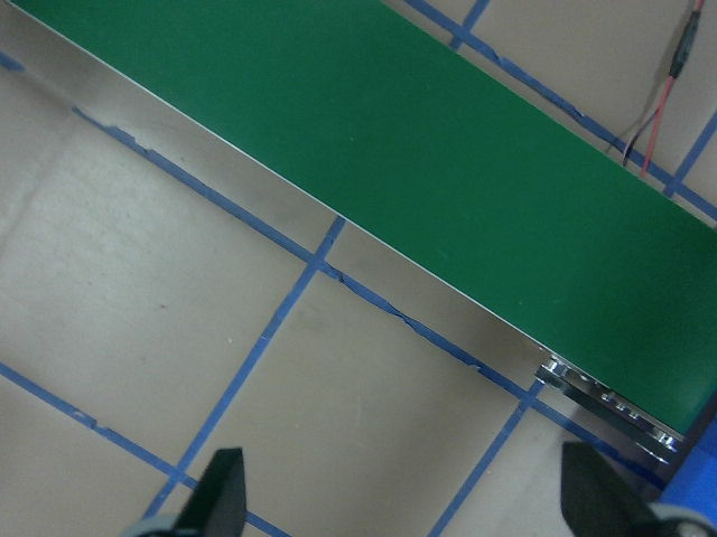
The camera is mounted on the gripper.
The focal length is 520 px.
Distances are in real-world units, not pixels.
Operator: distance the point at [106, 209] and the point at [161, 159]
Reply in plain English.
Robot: Looks like 66 millimeters.
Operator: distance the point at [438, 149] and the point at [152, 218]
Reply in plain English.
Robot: Looks like 256 millimeters.
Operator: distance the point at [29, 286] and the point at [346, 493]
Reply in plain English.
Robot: Looks like 345 millimeters.
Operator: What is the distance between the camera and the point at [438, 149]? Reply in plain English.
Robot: Close to 399 millimeters.
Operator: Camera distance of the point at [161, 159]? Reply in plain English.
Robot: I'd estimate 457 millimeters.
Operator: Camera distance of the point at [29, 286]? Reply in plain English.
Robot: That's 463 millimeters.
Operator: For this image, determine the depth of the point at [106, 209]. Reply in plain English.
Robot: Around 460 millimeters.
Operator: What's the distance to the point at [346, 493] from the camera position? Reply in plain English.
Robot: The camera is 492 millimeters from the point at [346, 493].
